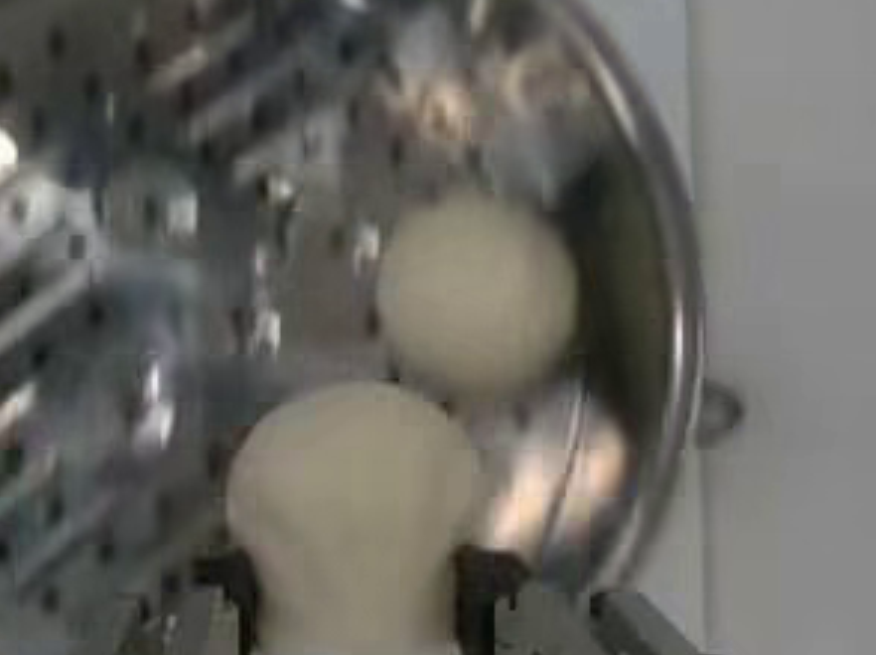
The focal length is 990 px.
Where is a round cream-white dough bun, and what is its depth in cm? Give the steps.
Pixel: (478, 266)
Edges: (382, 265), (574, 329)
Apparent size = sqrt((574 - 382)^2 + (329 - 265)^2) = 202 px
Real size: about 7.2 cm
Distance = focal length * real size / apparent size = 990 * 7.2 / 202 = 35.3 cm
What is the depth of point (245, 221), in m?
0.37
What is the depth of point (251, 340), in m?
0.36
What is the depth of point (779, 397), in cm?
57.3
